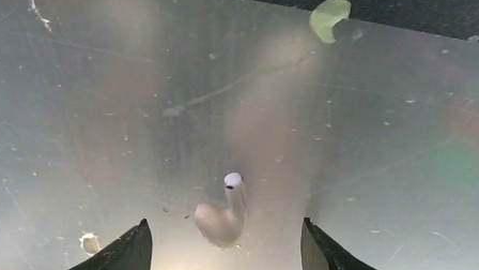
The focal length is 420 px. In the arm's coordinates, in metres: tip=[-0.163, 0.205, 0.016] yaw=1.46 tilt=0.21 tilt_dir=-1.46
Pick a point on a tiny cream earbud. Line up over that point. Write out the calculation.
Tiny cream earbud: at (220, 224)
Spot straight below the gripper: (230, 219)
Gap right in the image ~ -0.004 m
Gap up in the image ~ -0.004 m
Image right, in the arm's axes = (cos(yaw), sin(yaw)) = (cos(1.46), sin(1.46)) = (0.111, 0.994)
Image up, in the arm's axes = (-sin(yaw), cos(yaw)) = (-0.994, 0.111)
Move = gap right * image right + gap up * image up = -0.004 * (0.111, 0.994) + (-0.004) * (-0.994, 0.111) = (0.004, -0.004) m
Target = tip + move = (-0.163, 0.205) + (0.004, -0.004) = (-0.159, 0.201) m
Length of the move = sqrt(0.004**2 + (-0.004)**2) = 0.006 m
Already lined up (within 0.02 m)? 0.006 < 0.02, so yes
